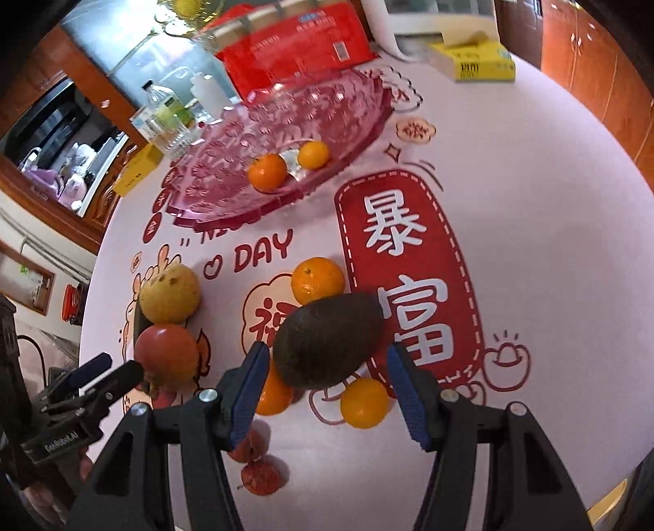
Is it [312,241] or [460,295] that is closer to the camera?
[460,295]

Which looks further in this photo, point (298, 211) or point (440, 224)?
point (298, 211)

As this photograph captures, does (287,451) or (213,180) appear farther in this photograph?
(213,180)

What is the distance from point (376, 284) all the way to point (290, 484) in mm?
184

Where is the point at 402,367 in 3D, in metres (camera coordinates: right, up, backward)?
(0.031, -0.035, -0.096)

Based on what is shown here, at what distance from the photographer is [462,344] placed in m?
0.159

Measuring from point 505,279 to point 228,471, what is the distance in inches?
11.69

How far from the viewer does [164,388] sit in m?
0.183

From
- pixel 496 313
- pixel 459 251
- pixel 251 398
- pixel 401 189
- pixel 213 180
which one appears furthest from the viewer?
pixel 213 180

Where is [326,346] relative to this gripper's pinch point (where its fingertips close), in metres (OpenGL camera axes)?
(-0.002, -0.002, -0.013)

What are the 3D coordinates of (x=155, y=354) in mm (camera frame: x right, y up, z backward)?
(-152, -64, -174)

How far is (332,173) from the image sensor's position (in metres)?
0.164

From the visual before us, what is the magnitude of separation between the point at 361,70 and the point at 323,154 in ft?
0.981

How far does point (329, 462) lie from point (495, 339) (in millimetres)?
156

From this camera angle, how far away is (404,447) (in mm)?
144

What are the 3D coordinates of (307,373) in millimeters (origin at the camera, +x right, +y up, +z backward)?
(-12, -56, -144)

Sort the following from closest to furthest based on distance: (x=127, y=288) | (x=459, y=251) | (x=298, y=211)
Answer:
(x=459, y=251), (x=298, y=211), (x=127, y=288)

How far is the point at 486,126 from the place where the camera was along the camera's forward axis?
0.724 feet

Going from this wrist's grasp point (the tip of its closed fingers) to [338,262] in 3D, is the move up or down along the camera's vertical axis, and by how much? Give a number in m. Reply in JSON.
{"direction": "up", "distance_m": 0.053}

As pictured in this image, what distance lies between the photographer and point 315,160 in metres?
0.246

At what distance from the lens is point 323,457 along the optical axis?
0.158 metres

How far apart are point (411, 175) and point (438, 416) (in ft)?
0.730

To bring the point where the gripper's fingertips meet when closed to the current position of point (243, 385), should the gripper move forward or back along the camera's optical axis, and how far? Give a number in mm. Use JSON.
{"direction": "back", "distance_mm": 45}

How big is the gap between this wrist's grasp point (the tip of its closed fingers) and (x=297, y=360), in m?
0.027

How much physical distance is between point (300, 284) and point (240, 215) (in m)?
0.069

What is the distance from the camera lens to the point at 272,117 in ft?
0.995

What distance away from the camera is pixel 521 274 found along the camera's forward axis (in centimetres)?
15.9
